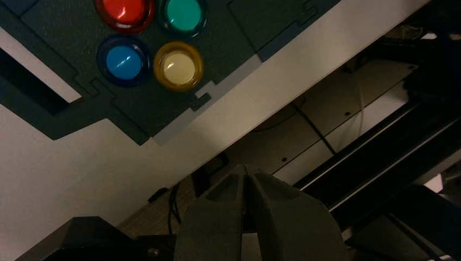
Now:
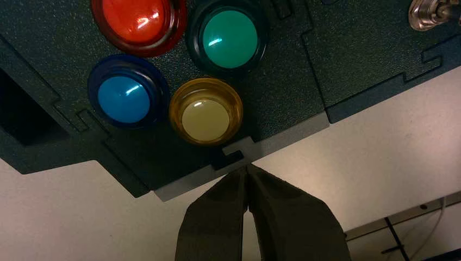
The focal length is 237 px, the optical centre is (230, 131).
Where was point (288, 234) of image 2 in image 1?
on the gripper
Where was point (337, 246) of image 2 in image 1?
on the gripper
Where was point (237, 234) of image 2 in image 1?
on the gripper
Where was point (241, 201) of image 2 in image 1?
on the gripper
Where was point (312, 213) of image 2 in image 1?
on the gripper
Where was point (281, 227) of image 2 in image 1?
on the gripper
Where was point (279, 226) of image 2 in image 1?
on the gripper
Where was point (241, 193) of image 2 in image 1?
on the gripper
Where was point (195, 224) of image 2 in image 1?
on the gripper
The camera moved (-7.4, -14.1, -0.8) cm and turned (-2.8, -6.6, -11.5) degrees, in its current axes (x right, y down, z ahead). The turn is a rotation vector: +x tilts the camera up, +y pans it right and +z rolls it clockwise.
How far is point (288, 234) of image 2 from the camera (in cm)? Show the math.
In image 1: it moves with the camera, so can't triangulate
Estimated depth ≈ 7.0 cm
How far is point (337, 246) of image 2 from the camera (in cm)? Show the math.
In image 1: it moves with the camera, so can't triangulate
Estimated depth ≈ 6.9 cm
